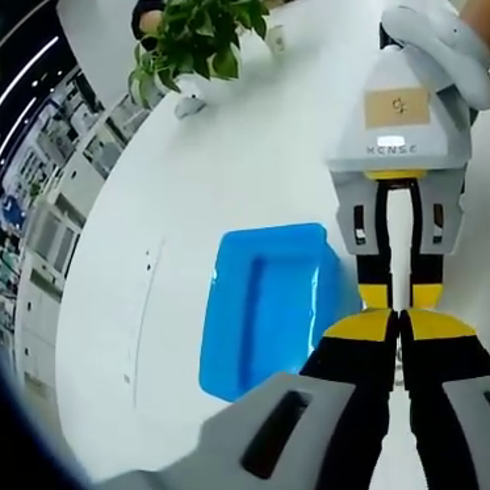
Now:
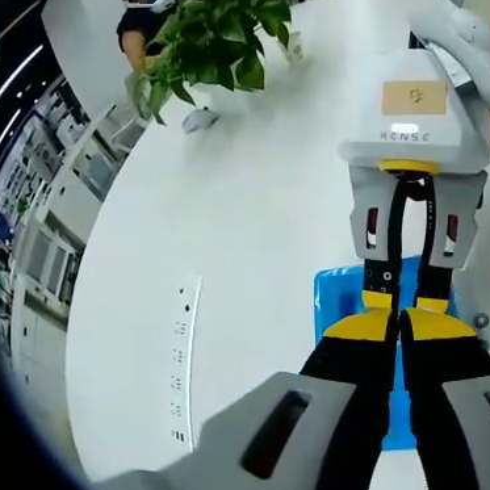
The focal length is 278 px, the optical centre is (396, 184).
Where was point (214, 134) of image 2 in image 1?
[202, 120]
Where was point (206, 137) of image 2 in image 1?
[195, 123]
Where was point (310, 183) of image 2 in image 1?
[258, 161]
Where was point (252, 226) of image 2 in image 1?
[207, 198]
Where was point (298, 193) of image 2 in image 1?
[246, 170]
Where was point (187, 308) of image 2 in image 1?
[148, 268]
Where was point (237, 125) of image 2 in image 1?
[217, 111]
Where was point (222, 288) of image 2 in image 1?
[175, 250]
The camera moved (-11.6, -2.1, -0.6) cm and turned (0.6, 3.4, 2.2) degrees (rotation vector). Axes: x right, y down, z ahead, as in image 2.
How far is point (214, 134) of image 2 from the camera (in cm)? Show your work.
Same point in image 1: (202, 120)
Lens distortion: too large to triangulate
Depth by eye ≈ 53.1 cm
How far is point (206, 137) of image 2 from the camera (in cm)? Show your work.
Same point in image 1: (195, 123)
Lens distortion: too large to triangulate
Depth by eye ≈ 53.3 cm
